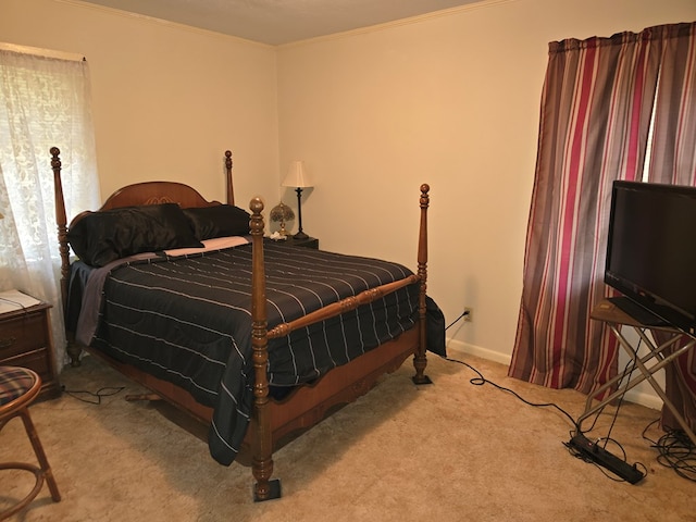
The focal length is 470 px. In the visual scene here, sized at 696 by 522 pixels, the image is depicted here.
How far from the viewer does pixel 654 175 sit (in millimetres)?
2580

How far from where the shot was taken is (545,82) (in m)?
2.91

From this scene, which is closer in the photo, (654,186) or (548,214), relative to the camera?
(654,186)

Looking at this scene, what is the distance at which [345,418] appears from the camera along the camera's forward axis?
2.72 meters

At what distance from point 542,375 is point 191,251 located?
251 centimetres

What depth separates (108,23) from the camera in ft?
11.0

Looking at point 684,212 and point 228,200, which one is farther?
point 228,200

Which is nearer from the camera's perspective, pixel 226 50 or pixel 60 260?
pixel 60 260

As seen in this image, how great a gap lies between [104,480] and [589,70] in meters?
3.33

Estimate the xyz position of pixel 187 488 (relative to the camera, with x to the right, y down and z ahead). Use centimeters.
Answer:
(-72, 102, 212)

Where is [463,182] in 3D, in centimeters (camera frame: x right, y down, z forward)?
(85, -58, 347)

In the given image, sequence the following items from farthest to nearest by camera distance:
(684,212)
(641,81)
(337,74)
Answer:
(337,74)
(641,81)
(684,212)

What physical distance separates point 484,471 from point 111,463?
5.90 ft

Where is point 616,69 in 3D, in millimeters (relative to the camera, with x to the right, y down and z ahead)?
(1501, -1075, 2650)

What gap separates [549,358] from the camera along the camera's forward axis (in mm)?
3102

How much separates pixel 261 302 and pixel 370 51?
273cm

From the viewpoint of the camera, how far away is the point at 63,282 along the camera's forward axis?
10.5ft

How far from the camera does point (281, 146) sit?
468cm

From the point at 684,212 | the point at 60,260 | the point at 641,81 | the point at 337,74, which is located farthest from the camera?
the point at 337,74

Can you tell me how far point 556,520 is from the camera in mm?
1957

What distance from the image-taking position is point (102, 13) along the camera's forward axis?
10.8 feet

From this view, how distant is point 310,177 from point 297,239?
0.60 meters

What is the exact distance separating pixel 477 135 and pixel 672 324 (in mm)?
1799
